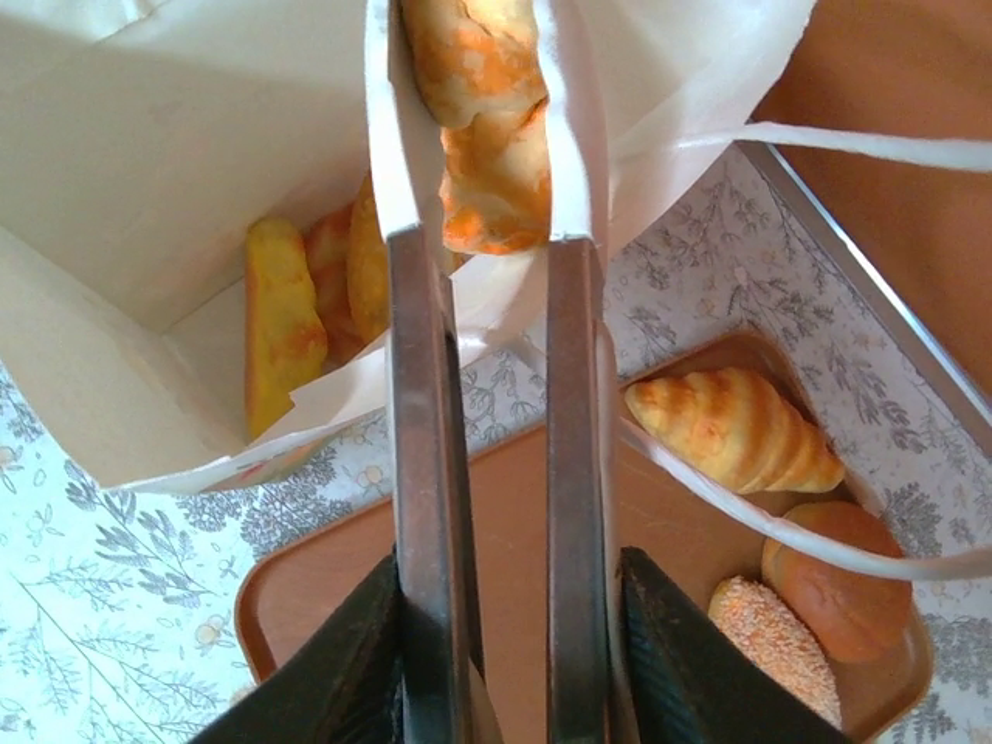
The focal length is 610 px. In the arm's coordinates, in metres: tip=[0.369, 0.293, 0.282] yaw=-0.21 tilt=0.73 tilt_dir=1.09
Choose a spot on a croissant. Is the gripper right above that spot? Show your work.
Croissant: at (724, 419)
Where the gripper would land: (510, 579)
Gap right in the image ≈ 0.185 m
Gap up in the image ≈ 0.064 m
Image right, in the arm's axes = (cos(yaw), sin(yaw)) = (cos(-0.21), sin(-0.21)) = (0.978, -0.208)
Image up, in the arm's axes = (-sin(yaw), cos(yaw)) = (0.208, 0.978)
Move = gap right × image right + gap up × image up = 0.185 × (0.978, -0.208) + 0.064 × (0.208, 0.978) = (0.194, 0.024) m
Target = tip + move = (0.369, 0.293) + (0.194, 0.024) = (0.563, 0.317) m
Length of the move = √(0.194² + 0.024²) = 0.195 m
Lined up (within 0.02 m)? 0.195 ≥ 0.02, so no
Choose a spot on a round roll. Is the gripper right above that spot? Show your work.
Round roll: at (749, 613)
Where the gripper would land: (510, 579)
Gap right in the image ≈ 0.197 m
Gap up in the image ≈ -0.047 m
Image right, in the arm's axes = (cos(yaw), sin(yaw)) = (cos(-0.21), sin(-0.21)) = (0.978, -0.208)
Image up, in the arm's axes = (-sin(yaw), cos(yaw)) = (0.208, 0.978)
Move = gap right × image right + gap up × image up = 0.197 × (0.978, -0.208) + (-0.047) × (0.208, 0.978) = (0.183, -0.087) m
Target = tip + move = (0.369, 0.293) + (0.183, -0.087) = (0.552, 0.206) m
Length of the move = √(0.183² + (-0.087)²) = 0.203 m
Lined up (within 0.02 m)? 0.203 ≥ 0.02, so no
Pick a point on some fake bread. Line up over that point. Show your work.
Fake bread: at (287, 340)
Where the gripper would land: (510, 579)
Gap right in the image ≈ -0.060 m
Gap up in the image ≈ 0.093 m
Image right, in the arm's axes = (cos(yaw), sin(yaw)) = (cos(-0.21), sin(-0.21)) = (0.978, -0.208)
Image up, in the arm's axes = (-sin(yaw), cos(yaw)) = (0.208, 0.978)
Move = gap right × image right + gap up × image up = -0.060 × (0.978, -0.208) + 0.093 × (0.208, 0.978) = (-0.039, 0.103) m
Target = tip + move = (0.369, 0.293) + (-0.039, 0.103) = (0.330, 0.396) m
Length of the move = √((-0.039)² + 0.103²) = 0.110 m
Lined up before moving (within 0.02 m)? 0.110 ≥ 0.02, so no
